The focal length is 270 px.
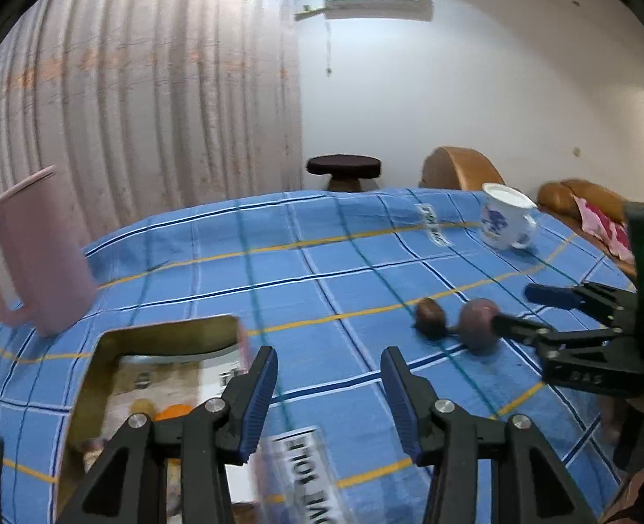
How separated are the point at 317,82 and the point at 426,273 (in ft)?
8.330

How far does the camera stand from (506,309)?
0.874ft

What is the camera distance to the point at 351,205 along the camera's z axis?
428mm

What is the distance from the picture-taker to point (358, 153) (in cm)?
247.5

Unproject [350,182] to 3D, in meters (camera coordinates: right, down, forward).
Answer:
(0.224, -0.643, 2.135)

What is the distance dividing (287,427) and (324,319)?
0.122 meters

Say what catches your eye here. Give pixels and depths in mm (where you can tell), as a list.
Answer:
- checked blue tablecloth (280,288): 319 mm
- tin tray (165,332): 206 mm
- pink jug (33,262)
- curtain (148,111): 883 mm
- dark stool (343,170): 2033 mm
- orange fruit (173,409): 145 mm

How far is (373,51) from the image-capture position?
1.913 meters

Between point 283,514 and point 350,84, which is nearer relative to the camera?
point 283,514

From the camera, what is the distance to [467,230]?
45.9 cm

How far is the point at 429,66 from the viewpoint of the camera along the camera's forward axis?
184.4cm

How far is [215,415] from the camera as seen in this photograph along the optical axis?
68mm

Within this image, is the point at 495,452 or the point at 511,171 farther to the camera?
the point at 511,171

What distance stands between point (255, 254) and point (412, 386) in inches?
12.95

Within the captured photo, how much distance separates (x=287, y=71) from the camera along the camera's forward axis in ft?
6.393

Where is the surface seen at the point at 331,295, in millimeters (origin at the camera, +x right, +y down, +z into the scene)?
(11, 38, 306)

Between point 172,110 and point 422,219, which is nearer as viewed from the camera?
point 422,219

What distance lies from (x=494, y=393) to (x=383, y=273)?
20.3 centimetres
